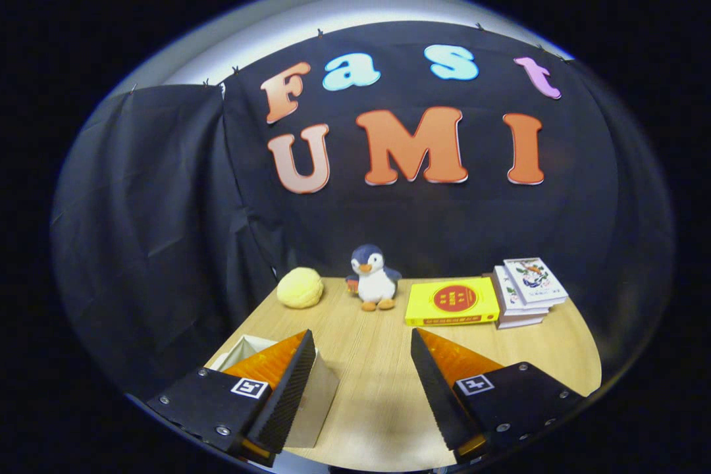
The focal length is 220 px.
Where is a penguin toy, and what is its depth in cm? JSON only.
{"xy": [372, 277], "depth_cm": 66.1}
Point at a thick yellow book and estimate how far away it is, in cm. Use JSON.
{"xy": [452, 301], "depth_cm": 56.0}
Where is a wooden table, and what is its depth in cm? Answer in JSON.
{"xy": [367, 394], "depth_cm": 37.1}
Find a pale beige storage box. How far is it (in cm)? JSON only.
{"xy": [318, 394], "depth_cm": 30.1}
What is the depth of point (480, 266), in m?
0.765
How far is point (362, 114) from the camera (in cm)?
67.6
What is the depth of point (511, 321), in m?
0.453
